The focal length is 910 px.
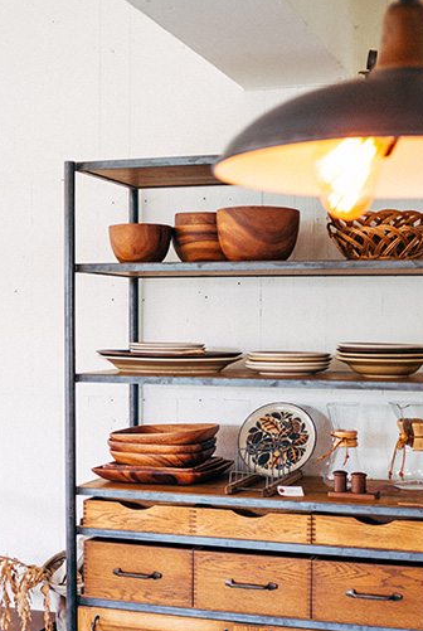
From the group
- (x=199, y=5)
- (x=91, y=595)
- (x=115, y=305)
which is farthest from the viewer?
(x=115, y=305)

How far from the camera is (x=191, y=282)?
3025mm

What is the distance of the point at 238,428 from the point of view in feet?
9.69

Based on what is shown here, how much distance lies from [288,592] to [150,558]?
405mm

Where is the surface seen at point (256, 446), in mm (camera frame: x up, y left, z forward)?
(-407, -139, 2801)

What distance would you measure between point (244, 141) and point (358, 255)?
61.5 inches

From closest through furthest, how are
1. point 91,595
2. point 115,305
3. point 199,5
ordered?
point 199,5 → point 91,595 → point 115,305

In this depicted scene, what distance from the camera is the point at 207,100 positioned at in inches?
119

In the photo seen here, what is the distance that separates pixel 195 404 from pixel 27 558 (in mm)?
841

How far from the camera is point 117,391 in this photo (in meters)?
3.09

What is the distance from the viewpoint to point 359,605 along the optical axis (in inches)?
91.7

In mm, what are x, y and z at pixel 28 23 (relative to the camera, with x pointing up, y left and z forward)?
(1006, 633, 3213)

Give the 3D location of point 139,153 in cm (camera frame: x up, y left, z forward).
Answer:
(54, 24, 309)

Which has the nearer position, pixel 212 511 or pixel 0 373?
pixel 212 511

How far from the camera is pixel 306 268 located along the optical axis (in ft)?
8.03

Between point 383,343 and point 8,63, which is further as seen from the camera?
point 8,63

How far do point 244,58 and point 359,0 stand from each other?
1.68ft

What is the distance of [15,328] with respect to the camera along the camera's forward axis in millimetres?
3212

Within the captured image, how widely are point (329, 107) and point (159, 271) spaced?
1696 millimetres

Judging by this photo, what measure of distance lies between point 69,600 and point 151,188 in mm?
1356

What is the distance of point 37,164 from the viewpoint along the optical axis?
320 centimetres

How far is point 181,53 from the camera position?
3.05 meters

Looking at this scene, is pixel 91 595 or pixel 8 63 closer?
pixel 91 595
